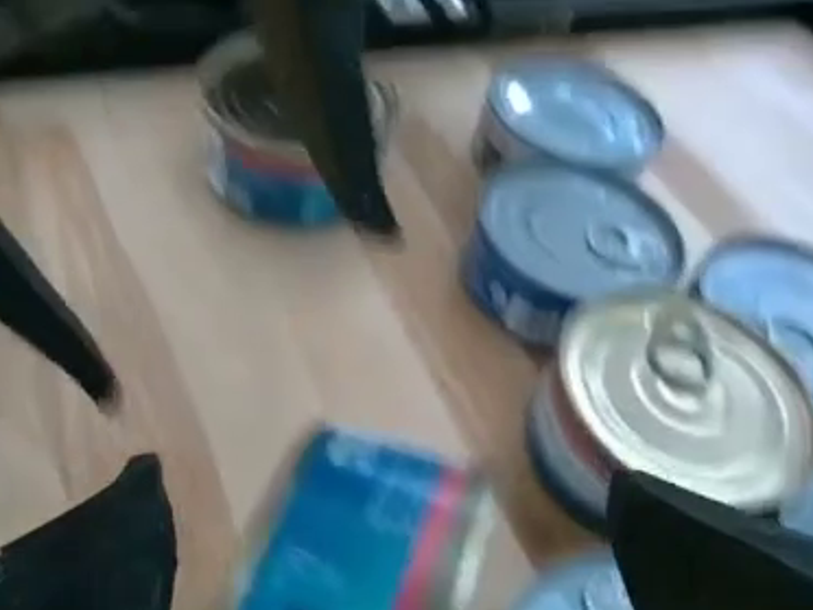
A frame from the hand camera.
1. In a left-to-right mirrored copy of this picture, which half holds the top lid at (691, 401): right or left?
left
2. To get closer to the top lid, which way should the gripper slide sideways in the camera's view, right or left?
right
